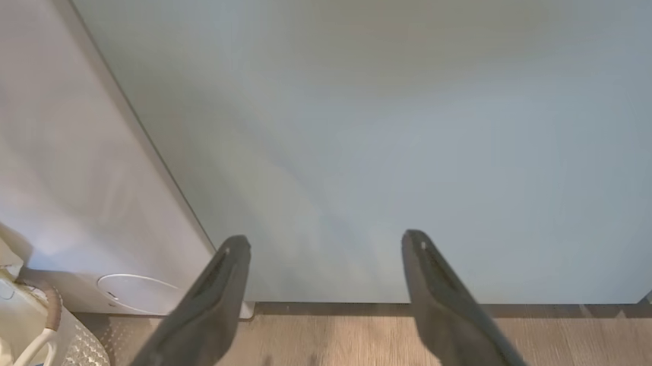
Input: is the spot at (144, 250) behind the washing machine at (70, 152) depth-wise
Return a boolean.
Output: True
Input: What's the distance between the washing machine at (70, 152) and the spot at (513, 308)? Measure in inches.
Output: About 19.8 inches
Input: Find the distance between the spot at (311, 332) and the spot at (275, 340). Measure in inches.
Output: About 1.9 inches
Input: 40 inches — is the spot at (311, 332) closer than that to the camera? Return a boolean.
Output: True
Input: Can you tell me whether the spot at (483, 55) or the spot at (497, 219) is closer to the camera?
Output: The spot at (483, 55)
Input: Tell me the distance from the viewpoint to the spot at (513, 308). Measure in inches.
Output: About 18.2 inches
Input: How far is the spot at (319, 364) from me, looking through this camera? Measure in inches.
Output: About 17.6 inches
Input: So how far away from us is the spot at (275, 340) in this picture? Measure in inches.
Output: About 18.7 inches
